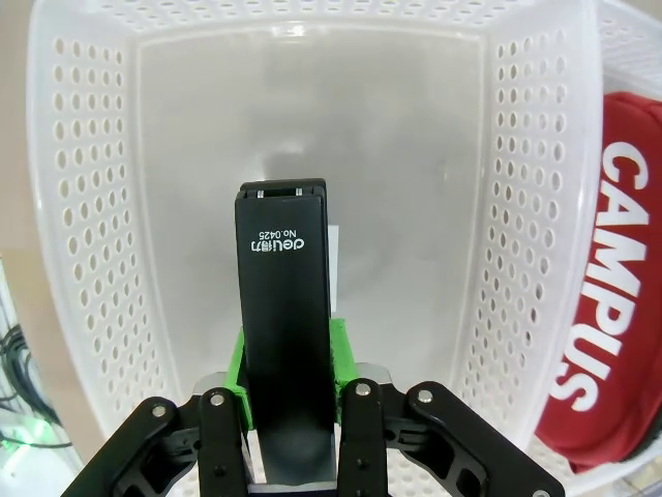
What's the depth to the stapler near x=286, y=310, in cm?
Answer:
11.0
What distance separates the spot at x=398, y=50 from the camera, in cm?
Answer:
16.3
Along the viewing direction, how far away is the spot at x=499, y=235, in cm?
Answer:
17.9
What distance is there between the stapler near x=286, y=310 and the spot at x=398, y=50, in cm?
Answer:
13.7
need distance the spot at x=287, y=68 to the spot at x=502, y=100
Report lengths in cm.
Answer:
10.7
Which one's nearer, the spot at x=502, y=100 or the spot at x=422, y=401?
Answer:
spot at x=422, y=401
